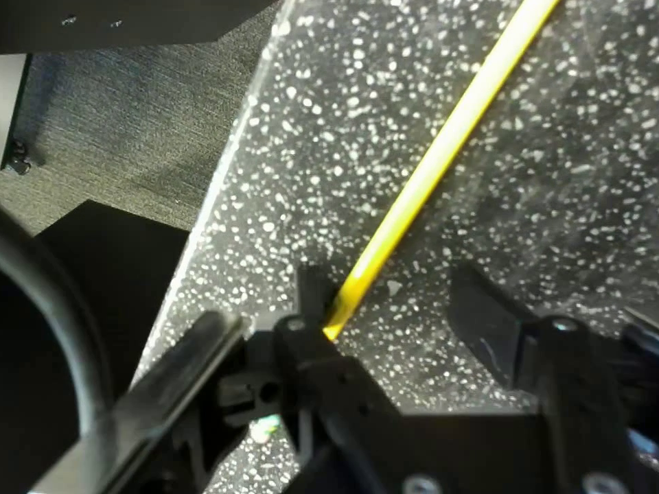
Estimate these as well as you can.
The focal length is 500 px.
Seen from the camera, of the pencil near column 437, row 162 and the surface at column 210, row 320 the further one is the pencil near column 437, row 162.
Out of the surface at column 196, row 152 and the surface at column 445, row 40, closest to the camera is the surface at column 445, row 40.
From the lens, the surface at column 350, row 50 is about 144 millimetres away.
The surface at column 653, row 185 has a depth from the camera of 158 millimetres.
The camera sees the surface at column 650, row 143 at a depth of 153 millimetres.
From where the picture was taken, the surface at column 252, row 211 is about 162 millimetres away.
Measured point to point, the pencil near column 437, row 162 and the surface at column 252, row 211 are 60 millimetres apart.
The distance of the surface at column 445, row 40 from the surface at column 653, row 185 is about 79 millimetres.
